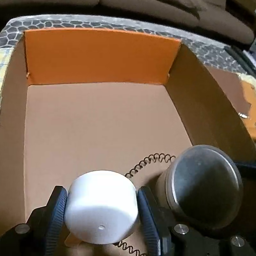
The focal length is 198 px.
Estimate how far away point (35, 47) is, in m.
0.22
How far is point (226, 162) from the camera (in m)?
0.17
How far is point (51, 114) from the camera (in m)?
0.26
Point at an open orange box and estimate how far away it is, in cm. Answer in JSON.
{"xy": [102, 53], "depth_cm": 25.7}
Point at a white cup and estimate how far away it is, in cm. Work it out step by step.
Position in the image: (102, 210)
Opposite edges: (65, 207), (138, 207)
Apparent size = 138 - 65 = 73 px
True size ≈ 4.0 cm
Distance = focal length * true size / apparent size = 198 * 4.0 / 73 = 10.8 cm
